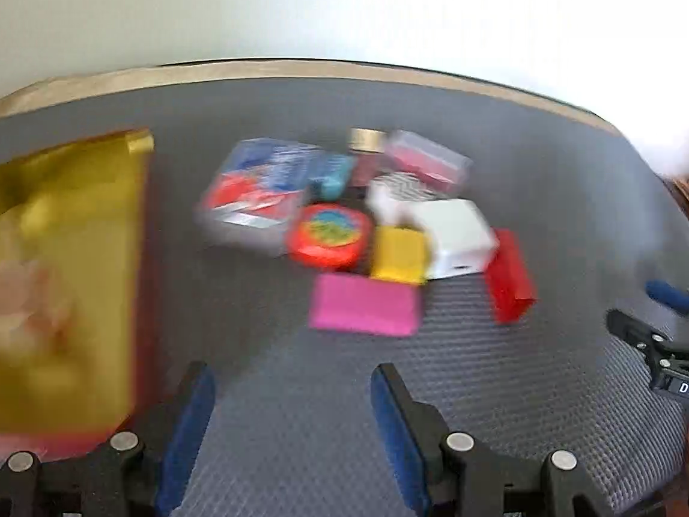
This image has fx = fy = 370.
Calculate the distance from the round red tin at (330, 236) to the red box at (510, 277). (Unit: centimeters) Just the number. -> 13.5
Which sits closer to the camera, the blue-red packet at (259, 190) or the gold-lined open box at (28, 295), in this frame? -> gold-lined open box
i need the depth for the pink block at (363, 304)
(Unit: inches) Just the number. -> 9.2
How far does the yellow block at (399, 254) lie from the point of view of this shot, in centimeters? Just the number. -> 24.0
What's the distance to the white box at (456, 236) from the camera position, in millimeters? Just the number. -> 246
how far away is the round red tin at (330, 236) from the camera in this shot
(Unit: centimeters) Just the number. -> 25.9
